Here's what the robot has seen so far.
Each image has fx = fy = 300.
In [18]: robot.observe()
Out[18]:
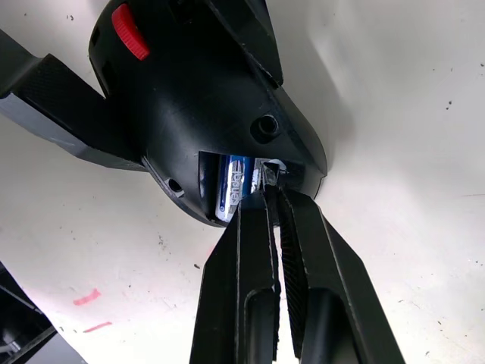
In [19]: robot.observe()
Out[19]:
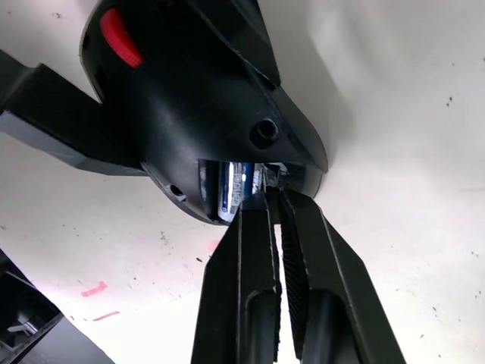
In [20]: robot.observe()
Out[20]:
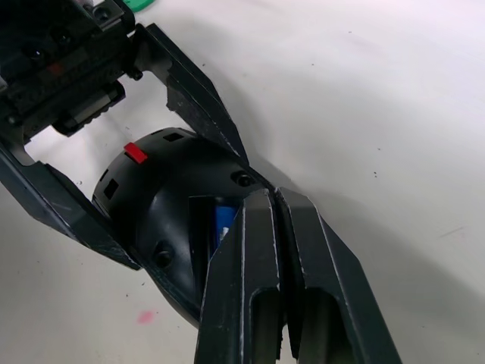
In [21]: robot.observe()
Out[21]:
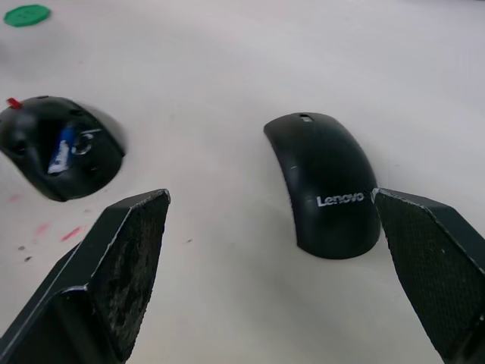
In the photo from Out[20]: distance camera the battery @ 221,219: I'd estimate 11 cm.
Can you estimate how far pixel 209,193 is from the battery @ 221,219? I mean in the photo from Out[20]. About 1 cm.
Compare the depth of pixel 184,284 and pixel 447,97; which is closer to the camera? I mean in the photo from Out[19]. Pixel 447,97 is closer.
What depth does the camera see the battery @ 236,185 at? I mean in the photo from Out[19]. Looks like 10 cm.
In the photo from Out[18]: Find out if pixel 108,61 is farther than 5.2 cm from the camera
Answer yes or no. Yes
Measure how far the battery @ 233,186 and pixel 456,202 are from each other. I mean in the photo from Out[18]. It's about 9 cm.
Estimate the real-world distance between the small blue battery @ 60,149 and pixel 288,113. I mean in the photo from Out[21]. ~16 cm
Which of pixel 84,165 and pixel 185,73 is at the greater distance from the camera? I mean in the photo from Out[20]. Pixel 84,165 is more distant.
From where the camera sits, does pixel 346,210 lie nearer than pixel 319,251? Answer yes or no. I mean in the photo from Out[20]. No
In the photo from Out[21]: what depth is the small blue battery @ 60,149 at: Roughly 18 cm.
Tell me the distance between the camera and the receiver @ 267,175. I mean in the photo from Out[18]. It's roughly 10 cm from the lens.
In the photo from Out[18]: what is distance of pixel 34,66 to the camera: I'd estimate 8 cm.
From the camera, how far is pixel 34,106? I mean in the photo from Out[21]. That's 20 cm.
